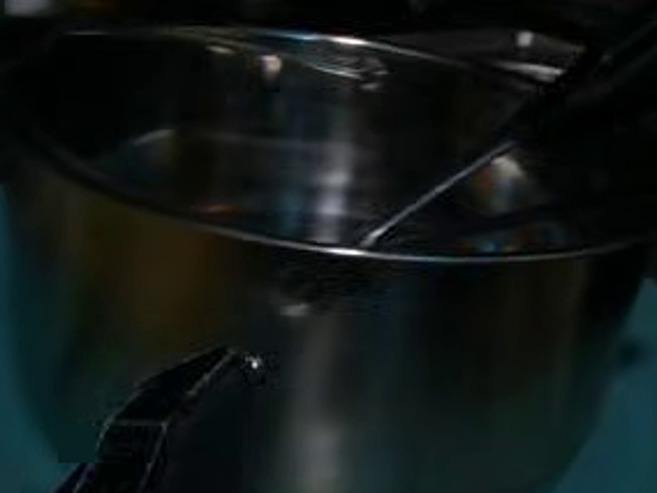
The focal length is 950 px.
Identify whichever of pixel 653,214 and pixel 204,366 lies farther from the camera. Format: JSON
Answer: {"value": "pixel 653,214"}
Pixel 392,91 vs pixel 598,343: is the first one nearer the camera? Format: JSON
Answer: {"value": false}
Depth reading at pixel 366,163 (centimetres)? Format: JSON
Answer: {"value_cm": 26.9}
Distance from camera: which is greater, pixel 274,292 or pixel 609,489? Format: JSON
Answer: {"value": "pixel 609,489"}
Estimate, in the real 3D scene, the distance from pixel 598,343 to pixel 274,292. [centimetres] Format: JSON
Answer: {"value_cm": 7.2}
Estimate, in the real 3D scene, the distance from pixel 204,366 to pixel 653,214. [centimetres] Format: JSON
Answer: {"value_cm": 12.0}
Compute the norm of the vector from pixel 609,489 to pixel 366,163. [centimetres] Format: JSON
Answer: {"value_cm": 11.5}
